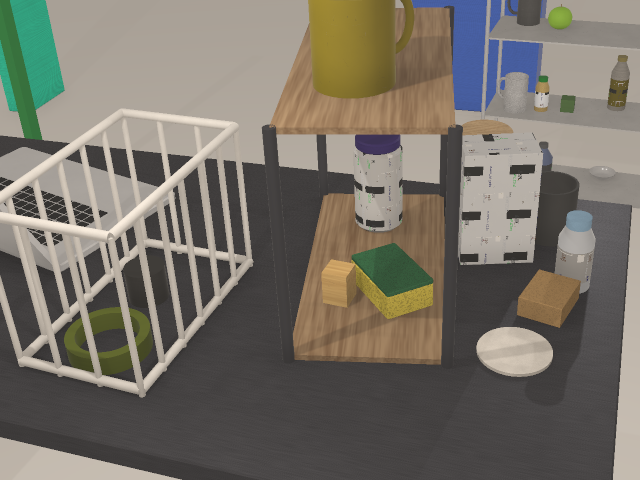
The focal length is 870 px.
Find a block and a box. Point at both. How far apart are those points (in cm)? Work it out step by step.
Block: at (339, 283), depth ≈ 105.4 cm
Box: at (548, 298), depth ≈ 103.1 cm
Offset across the image ≈ 24.8 cm
Depth offset = 105.4 - 103.1 = 2.3 cm
Total distance = √(offset across the image² + depth offset²) = √(24.8² + 2.3²) = 24.9 cm
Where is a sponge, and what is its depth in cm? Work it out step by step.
Position in the image: (393, 280)
Edges: (361, 289), (424, 271)
Size in pixels = √((424 - 361)² + (289 - 271)²) = 66 px
Real size ≈ 8.3 cm
Distance = focal length × real size / size in pixels = 870 × 8.3 / 66 = 109.4 cm
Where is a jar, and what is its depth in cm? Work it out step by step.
Position in the image: (378, 182)
Edges: (354, 183), (402, 183)
Size in pixels = 402 - 354 = 48 px
Real size ≈ 6.5 cm
Distance = focal length × real size / size in pixels = 870 × 6.5 / 48 = 117.8 cm
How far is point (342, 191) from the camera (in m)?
1.34
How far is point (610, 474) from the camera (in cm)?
83.0
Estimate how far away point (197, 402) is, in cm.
94.5
